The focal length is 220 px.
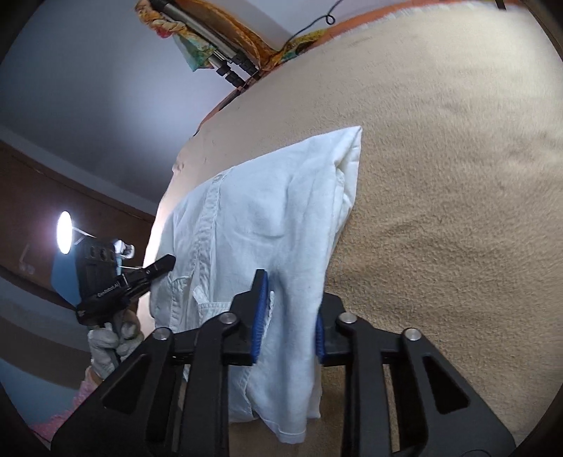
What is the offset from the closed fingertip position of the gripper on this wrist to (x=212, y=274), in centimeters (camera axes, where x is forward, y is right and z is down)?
(3.0, -5.6, 0.5)

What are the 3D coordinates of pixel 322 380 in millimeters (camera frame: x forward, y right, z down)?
(95, 23, 88)

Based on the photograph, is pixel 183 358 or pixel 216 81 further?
pixel 216 81

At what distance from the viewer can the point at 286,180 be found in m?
0.149

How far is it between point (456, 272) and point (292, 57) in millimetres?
395

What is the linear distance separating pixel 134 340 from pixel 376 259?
1.021 ft

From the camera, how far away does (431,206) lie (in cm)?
9.2

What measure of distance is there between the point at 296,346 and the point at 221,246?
10.0cm

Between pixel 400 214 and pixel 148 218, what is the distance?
5.980ft

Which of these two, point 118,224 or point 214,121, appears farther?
point 118,224

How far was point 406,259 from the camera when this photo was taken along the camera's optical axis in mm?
93

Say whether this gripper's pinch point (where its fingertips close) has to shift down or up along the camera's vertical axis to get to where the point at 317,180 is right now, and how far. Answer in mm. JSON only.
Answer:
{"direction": "up", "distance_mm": 62}

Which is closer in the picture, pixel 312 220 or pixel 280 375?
pixel 280 375

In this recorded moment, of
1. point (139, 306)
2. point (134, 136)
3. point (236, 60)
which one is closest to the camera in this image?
point (236, 60)

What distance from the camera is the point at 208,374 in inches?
1.93

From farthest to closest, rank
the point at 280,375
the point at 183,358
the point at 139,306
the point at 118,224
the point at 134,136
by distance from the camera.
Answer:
the point at 118,224 > the point at 134,136 > the point at 139,306 > the point at 280,375 > the point at 183,358

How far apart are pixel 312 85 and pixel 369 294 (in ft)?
0.745

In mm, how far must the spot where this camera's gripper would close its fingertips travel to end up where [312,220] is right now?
42

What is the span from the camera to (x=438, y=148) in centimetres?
9.7

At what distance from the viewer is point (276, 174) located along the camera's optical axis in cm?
15.4

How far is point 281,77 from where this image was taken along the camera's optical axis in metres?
0.289

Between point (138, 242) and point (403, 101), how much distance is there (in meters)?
1.748

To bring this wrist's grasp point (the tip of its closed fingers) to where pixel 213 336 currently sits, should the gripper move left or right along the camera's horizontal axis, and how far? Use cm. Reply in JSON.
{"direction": "left", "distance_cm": 2.6}

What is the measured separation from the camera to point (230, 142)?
308 millimetres

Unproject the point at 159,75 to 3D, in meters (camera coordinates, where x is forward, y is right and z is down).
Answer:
(0.460, -0.367, -0.437)

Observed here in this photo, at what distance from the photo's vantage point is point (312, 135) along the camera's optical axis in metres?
0.177

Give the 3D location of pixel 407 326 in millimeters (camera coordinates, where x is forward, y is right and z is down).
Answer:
(80, 59, 49)
